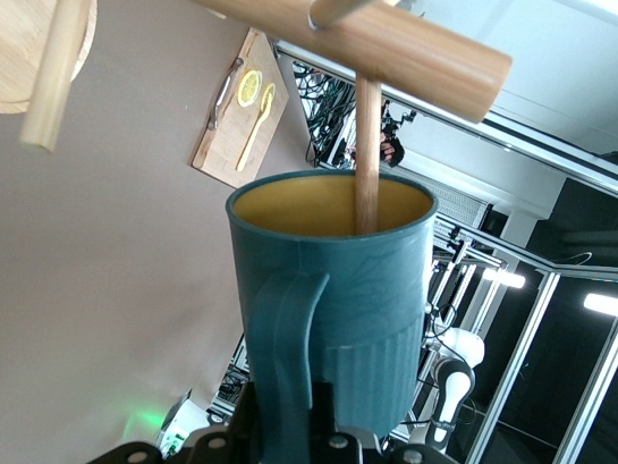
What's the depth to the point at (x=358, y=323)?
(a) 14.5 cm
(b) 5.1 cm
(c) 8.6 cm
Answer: a
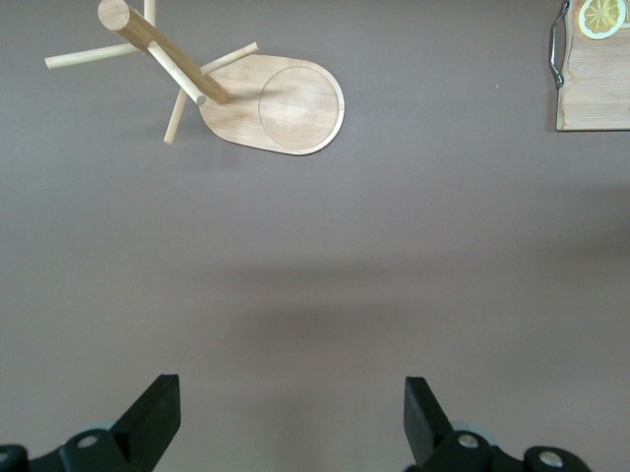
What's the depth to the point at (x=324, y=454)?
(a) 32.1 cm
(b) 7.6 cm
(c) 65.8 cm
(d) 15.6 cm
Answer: c
